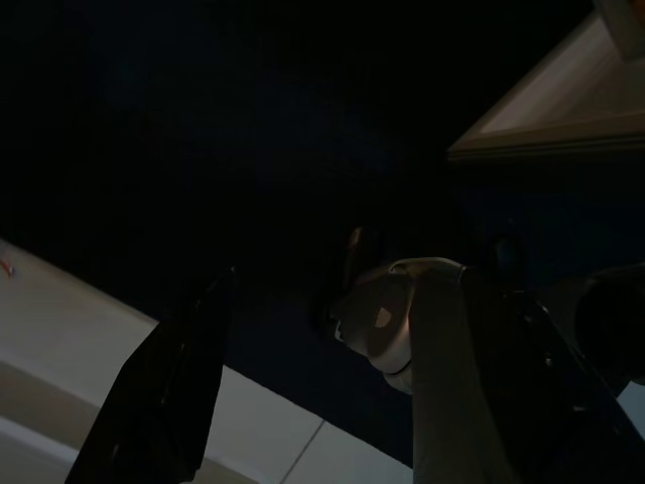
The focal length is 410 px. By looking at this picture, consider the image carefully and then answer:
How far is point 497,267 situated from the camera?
0.676m

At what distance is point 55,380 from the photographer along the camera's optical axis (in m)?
0.554

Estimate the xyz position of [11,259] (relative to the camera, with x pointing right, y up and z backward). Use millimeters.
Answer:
(-409, -24, -531)

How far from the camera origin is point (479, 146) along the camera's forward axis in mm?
569

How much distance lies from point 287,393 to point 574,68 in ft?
1.964

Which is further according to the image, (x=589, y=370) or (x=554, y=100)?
(x=554, y=100)

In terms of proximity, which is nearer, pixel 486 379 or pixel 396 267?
pixel 486 379

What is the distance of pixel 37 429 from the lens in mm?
503

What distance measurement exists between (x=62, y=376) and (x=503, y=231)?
2.244 feet

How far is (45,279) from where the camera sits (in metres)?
0.545

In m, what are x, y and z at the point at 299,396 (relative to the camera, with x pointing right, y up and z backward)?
(-0.041, -0.245, -0.646)

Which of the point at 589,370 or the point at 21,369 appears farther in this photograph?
the point at 21,369

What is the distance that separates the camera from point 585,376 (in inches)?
2.83

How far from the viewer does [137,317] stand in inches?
22.56

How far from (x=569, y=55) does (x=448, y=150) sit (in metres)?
0.189

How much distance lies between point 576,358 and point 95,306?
60.8cm

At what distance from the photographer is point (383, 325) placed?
295mm

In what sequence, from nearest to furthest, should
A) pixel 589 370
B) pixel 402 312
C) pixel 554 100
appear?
pixel 589 370, pixel 402 312, pixel 554 100

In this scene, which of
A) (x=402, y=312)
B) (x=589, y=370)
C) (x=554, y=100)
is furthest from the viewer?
(x=554, y=100)

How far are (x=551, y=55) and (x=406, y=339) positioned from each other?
0.503m

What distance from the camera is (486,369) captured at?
0.291ft

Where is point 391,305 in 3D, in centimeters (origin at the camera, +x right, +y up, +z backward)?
(4.7, -4.6, -29.7)

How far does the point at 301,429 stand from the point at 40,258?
17.92 inches
